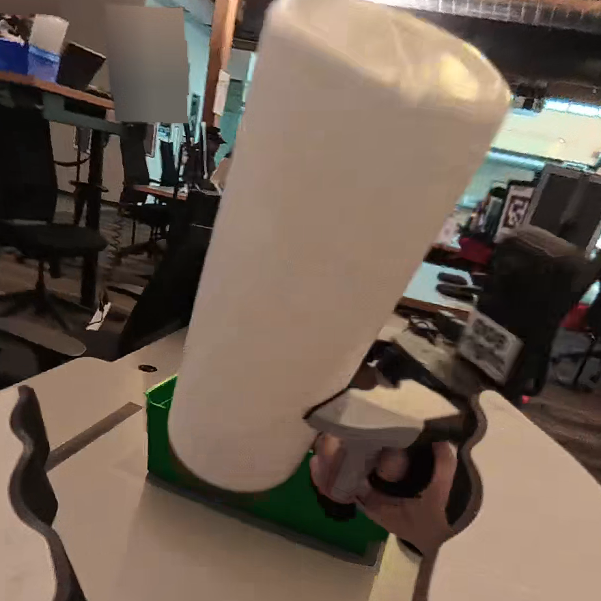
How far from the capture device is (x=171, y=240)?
4.000 ft

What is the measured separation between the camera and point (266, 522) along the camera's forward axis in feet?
1.841

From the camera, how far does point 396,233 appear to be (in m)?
0.175

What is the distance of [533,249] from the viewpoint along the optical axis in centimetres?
29.9

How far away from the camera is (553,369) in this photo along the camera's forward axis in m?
4.577

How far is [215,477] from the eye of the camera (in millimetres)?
237

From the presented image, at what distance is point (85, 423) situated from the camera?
685 millimetres

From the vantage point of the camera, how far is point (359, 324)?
7.81 inches
